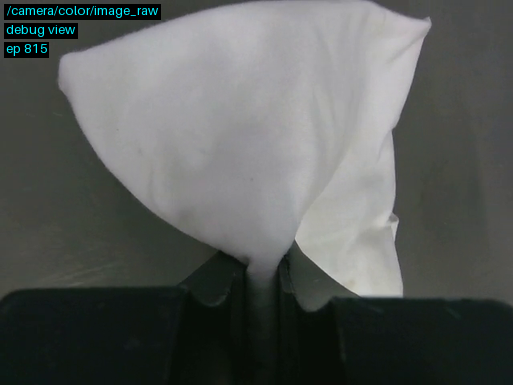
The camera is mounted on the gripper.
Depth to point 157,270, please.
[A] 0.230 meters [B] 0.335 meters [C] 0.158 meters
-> A
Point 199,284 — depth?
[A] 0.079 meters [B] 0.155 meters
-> A
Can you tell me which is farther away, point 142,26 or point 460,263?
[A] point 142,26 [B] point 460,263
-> B
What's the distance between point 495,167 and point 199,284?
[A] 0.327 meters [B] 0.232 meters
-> A
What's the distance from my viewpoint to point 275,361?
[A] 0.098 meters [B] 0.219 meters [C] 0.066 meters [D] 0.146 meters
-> A
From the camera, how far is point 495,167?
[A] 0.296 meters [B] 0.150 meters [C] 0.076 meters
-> A
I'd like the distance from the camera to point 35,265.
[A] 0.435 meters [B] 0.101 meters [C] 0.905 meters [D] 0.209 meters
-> D
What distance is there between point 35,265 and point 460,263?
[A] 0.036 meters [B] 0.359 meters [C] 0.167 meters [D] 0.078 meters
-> B
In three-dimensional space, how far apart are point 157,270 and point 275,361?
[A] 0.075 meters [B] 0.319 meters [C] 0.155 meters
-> C
